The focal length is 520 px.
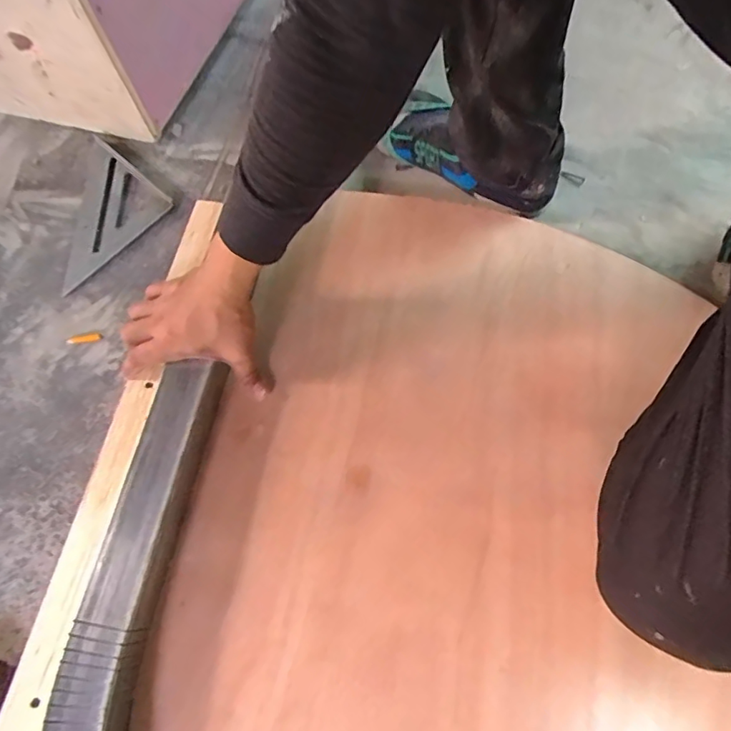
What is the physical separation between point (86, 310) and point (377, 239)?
14.00 inches

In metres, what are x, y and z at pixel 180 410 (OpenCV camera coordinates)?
(-0.175, 0.042, 0.487)

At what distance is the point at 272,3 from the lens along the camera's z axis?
831mm

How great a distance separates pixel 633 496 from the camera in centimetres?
36.4

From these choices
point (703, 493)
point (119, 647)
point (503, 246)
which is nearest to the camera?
point (703, 493)

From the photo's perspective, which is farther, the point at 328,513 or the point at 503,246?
the point at 503,246

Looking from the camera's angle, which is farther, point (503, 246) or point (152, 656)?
point (503, 246)

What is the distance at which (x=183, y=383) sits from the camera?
1.648 ft

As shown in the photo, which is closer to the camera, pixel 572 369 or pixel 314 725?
pixel 314 725

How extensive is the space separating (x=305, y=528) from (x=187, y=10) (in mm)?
624

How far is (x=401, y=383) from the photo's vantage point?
0.53 m

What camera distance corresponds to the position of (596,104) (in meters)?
0.69

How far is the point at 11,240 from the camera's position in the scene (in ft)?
2.16

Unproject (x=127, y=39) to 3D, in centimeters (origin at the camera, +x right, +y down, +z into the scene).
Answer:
(-26.3, -36.0, 57.0)

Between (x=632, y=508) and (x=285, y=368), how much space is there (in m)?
0.34

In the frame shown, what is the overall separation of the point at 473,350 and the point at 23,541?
48.6 centimetres

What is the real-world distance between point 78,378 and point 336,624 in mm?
387

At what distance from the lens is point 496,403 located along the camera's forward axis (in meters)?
0.51

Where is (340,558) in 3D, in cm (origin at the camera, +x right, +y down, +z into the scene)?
(-2.3, 17.4, 46.4)

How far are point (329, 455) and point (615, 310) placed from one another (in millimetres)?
334

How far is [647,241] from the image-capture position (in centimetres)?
61.1

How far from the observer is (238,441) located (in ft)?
1.66

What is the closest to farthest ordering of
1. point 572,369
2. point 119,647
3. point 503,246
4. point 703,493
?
1. point 703,493
2. point 119,647
3. point 572,369
4. point 503,246
